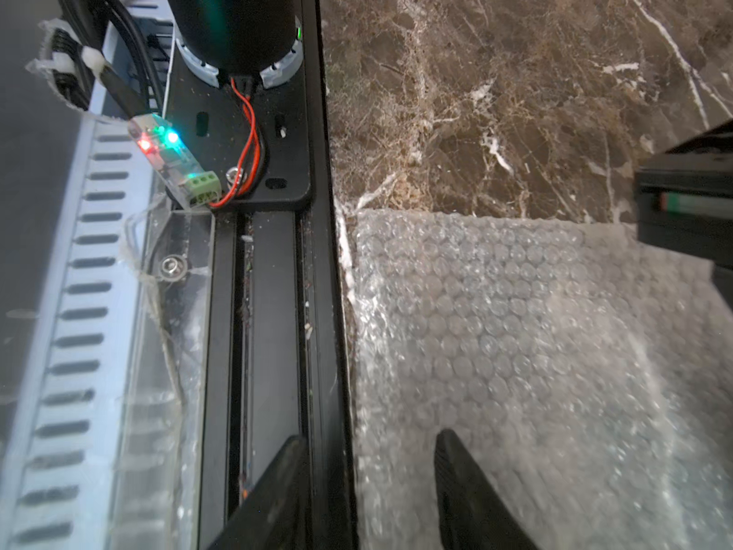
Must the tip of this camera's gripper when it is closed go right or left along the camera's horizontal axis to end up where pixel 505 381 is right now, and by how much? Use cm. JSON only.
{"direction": "right", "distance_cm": 6.8}

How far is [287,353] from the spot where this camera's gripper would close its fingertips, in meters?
0.062

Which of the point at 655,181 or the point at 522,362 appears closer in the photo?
the point at 655,181

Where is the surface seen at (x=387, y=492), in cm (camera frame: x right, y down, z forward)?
(0.9, 8.6, 13.1)

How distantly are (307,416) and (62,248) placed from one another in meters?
0.132

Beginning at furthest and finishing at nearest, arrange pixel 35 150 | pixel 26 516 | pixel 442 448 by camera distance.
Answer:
pixel 35 150
pixel 26 516
pixel 442 448

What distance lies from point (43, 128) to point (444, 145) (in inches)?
8.58

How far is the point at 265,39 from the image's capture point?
0.521 feet

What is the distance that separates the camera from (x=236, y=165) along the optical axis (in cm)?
15.7

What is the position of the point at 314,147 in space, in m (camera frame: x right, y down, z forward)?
(-0.030, -0.070, 0.180)

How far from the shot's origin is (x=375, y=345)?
0.495 feet

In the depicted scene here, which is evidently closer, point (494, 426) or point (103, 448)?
point (103, 448)

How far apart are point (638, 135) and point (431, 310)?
8.38 inches

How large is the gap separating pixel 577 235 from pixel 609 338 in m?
0.057

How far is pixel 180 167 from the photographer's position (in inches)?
5.52

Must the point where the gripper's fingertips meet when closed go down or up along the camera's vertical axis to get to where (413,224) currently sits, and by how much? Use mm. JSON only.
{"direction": "up", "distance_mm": 76}

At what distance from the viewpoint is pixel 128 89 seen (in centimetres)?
14.2

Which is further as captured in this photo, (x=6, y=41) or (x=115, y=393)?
(x=6, y=41)

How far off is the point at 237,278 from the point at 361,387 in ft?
0.251

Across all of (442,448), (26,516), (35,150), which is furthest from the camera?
(35,150)

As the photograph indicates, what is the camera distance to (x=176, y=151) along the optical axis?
0.468 ft

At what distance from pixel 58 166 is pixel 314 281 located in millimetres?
136

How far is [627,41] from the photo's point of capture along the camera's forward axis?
260 millimetres

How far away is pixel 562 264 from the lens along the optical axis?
177mm

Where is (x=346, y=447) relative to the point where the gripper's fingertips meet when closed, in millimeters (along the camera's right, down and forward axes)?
(-10, 20, 40)

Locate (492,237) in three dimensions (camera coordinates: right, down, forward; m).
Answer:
(0.071, -0.020, 0.172)

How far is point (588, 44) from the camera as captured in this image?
0.251 m
